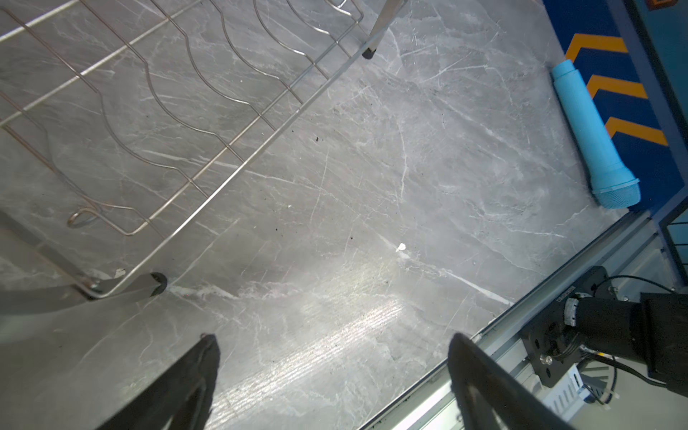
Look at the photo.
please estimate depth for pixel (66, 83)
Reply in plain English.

The distance between the lens and pixel (66, 83) is 18.7cm.

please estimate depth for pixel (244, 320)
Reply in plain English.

The distance between the lens and pixel (244, 320) is 20.2cm.

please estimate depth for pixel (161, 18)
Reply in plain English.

The distance between the lens and pixel (161, 18) is 21.8cm.

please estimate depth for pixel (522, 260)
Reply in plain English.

The distance between the lens and pixel (522, 260) is 32.2cm.

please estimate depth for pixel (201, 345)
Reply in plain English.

The distance between the lens and pixel (201, 345) is 8.3cm.

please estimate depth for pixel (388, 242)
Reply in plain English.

The distance between the lens and pixel (388, 242) is 25.9cm.

